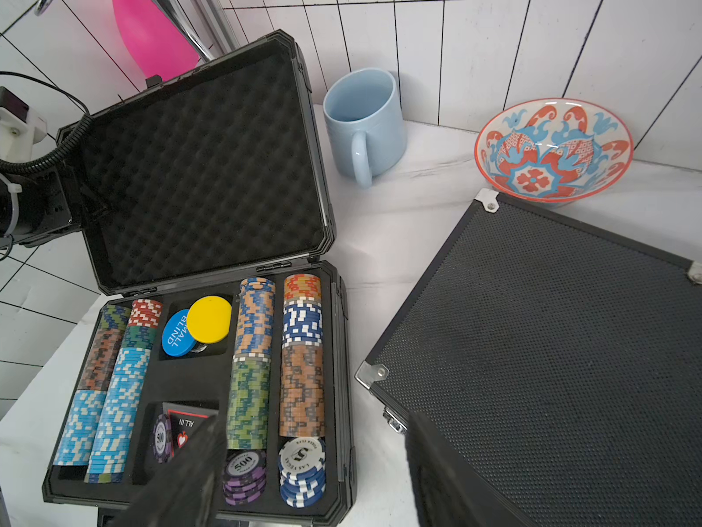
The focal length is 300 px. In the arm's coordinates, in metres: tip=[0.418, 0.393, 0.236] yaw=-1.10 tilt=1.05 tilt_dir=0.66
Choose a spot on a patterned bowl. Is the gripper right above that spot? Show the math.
Patterned bowl: pixel (554, 150)
Where the gripper would land: (390, 451)
Gap right in the picture ≈ 0.208 m
Gap up in the picture ≈ 0.257 m
Picture right, in the arm's axes = (cos(yaw), sin(yaw)) = (cos(-1.10), sin(-1.10)) = (0.454, -0.891)
Picture up, in the arm's axes = (-sin(yaw), cos(yaw)) = (0.891, 0.454)
Move = gap right × picture right + gap up × picture up = 0.208 × (0.454, -0.891) + 0.257 × (0.891, 0.454) = (0.323, -0.069) m
New position = tip + move = (0.418, 0.393) + (0.323, -0.069) = (0.741, 0.324) m
Length of the move = √(0.323² + (-0.069)²) = 0.330 m
Lined up (within 0.02 m)? 0.330 ≥ 0.02, so no
